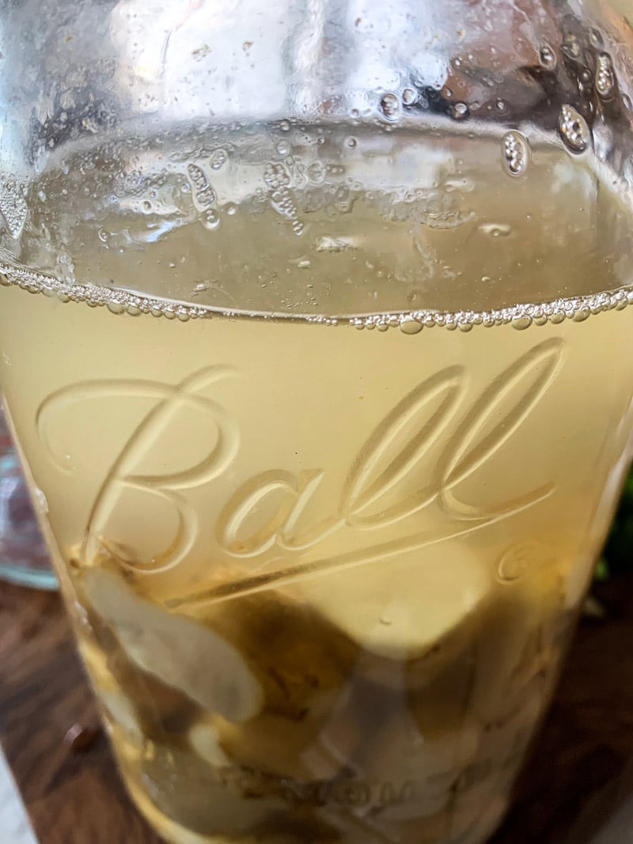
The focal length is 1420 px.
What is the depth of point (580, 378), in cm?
20.6
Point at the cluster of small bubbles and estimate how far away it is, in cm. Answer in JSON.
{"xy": [200, 187], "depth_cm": 22.6}
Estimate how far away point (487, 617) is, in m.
0.22
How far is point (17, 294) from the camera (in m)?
0.21
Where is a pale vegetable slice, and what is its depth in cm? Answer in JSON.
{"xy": [402, 599], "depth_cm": 21.2}
